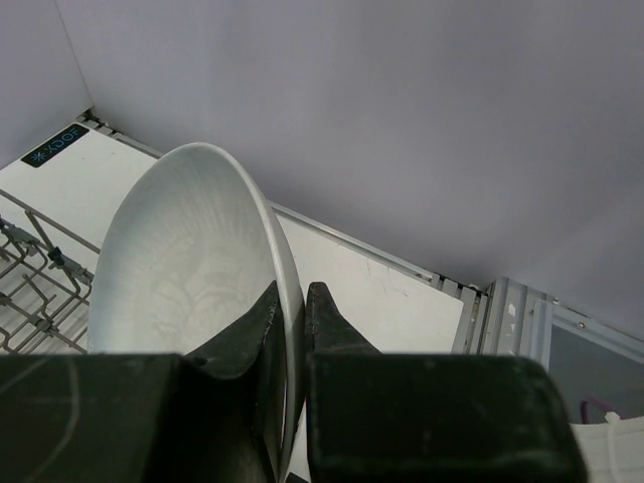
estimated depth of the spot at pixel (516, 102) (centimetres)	40.2
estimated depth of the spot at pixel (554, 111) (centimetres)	39.2
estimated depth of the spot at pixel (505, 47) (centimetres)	37.0
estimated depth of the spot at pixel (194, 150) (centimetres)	19.0
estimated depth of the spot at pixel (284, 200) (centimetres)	65.8
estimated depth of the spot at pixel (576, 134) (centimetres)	40.1
